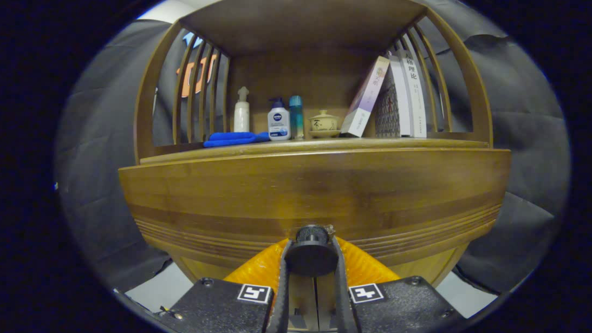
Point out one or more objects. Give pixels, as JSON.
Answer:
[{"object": "countertop", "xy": [315, 144]}]

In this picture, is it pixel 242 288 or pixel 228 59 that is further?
pixel 228 59

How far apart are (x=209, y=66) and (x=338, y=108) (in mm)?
404

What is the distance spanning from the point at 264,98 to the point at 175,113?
28.7 centimetres

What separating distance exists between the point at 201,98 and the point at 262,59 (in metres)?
0.264

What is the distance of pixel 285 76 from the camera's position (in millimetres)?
471

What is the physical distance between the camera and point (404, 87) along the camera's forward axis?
29.7 centimetres

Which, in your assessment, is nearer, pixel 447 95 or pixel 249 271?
pixel 249 271

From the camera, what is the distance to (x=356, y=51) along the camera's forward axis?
425 mm

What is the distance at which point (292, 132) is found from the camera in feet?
1.577

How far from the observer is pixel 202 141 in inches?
15.00

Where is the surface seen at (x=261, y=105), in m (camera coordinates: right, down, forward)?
(-0.110, -0.214, 0.497)

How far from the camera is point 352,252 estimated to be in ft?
0.348

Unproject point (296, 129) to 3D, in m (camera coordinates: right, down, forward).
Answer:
(-0.001, -0.119, 0.477)

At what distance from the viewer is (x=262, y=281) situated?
77 mm

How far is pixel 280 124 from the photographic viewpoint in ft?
1.517

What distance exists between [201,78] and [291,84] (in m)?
0.270

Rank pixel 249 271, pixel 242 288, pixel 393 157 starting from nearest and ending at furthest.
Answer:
1. pixel 242 288
2. pixel 249 271
3. pixel 393 157
